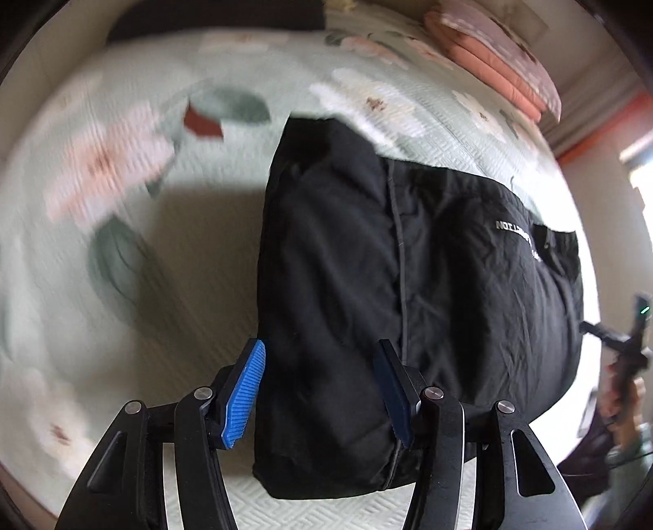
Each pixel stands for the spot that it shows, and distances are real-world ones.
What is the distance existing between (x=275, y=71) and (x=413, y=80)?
348mm

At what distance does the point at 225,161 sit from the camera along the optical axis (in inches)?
10.29

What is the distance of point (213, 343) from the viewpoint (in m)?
0.210

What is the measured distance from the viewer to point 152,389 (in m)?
0.181

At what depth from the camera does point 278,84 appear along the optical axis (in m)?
0.323

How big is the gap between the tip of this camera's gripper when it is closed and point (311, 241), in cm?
6.0

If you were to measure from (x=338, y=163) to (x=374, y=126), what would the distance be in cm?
24.8

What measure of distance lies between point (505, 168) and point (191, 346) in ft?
2.270

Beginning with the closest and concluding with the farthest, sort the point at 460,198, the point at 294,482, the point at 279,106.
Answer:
1. the point at 294,482
2. the point at 460,198
3. the point at 279,106

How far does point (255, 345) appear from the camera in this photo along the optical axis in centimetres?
10.6

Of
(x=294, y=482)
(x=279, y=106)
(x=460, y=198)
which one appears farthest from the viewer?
(x=279, y=106)

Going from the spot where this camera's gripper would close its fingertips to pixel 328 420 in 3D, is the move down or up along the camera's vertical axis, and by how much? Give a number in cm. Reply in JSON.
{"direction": "down", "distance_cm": 4.2}

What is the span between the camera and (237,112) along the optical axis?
28.7cm

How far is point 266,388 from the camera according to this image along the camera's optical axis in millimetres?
131

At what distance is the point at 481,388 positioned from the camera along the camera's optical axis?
0.139 metres

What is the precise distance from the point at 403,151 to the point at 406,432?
0.381 metres

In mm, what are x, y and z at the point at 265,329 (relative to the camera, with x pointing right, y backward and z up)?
(-33, -140, -29)

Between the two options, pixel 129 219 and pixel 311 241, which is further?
pixel 129 219

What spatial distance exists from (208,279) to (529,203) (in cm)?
67.4

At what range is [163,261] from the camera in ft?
0.706

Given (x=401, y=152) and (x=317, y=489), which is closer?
(x=317, y=489)

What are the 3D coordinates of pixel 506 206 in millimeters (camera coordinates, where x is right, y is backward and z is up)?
(183, -193, 72)

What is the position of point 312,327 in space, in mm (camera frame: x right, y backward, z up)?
(-6, -137, -28)

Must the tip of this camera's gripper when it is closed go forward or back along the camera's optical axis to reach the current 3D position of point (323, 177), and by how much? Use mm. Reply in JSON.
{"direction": "forward", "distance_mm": 34}

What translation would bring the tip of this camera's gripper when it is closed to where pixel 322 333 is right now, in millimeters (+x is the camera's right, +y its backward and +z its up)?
(0, -7, 4)

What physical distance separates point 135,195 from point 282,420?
0.281 metres

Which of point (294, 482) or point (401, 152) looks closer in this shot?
point (294, 482)
